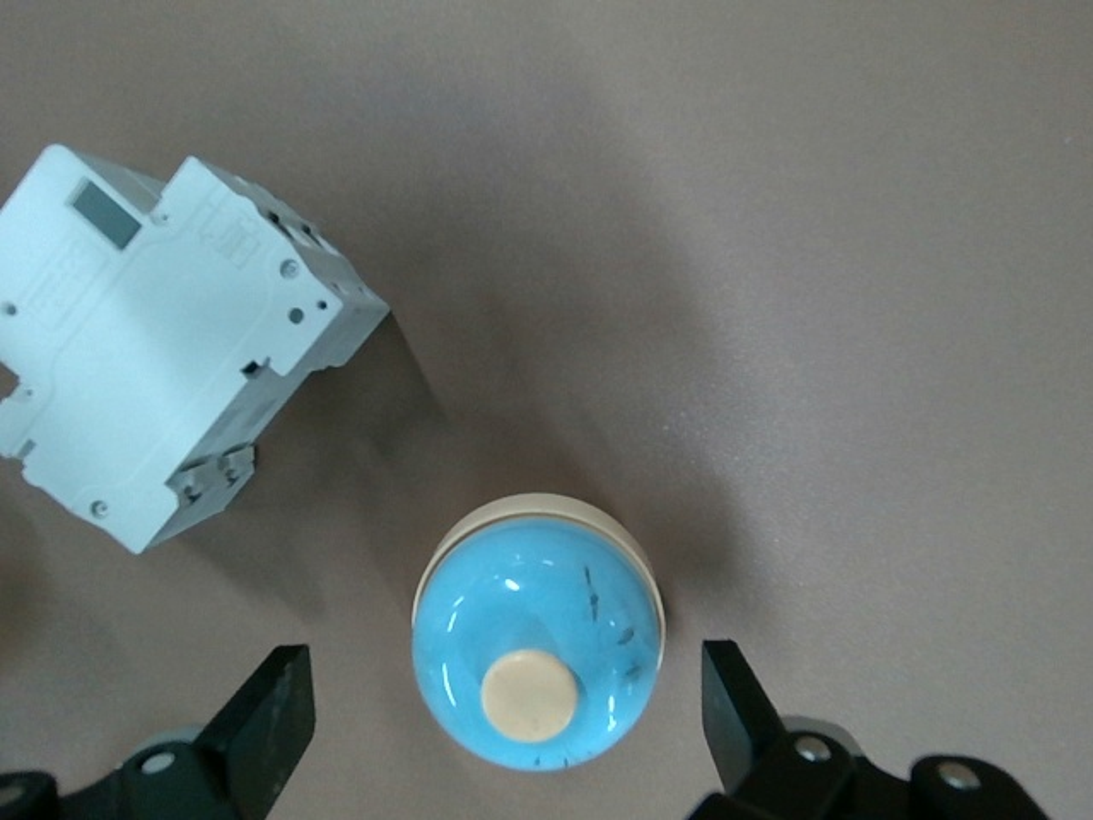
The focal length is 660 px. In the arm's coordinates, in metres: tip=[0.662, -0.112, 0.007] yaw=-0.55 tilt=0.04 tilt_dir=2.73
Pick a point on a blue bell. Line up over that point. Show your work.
Blue bell: at (538, 653)
Spot straight below the gripper: (506, 653)
Offset right in the picture ≈ 0.009 m
Offset up in the picture ≈ 0.014 m
Picture right, in the arm's axes = (cos(yaw), sin(yaw)) = (cos(-0.55), sin(-0.55)) = (0.853, -0.523)
Picture up, in the arm's axes = (-sin(yaw), cos(yaw)) = (0.523, 0.853)
Move = offset right × picture right + offset up × picture up = 0.009 × (0.853, -0.523) + 0.014 × (0.523, 0.853) = (0.015, 0.007) m
New position = tip + move = (0.662, -0.112) + (0.015, 0.007) = (0.677, -0.105) m
Distance to move = √(0.015² + 0.007²) = 0.017 m
Lined up before the move (within 0.02 m)? 0.017 < 0.02, so yes
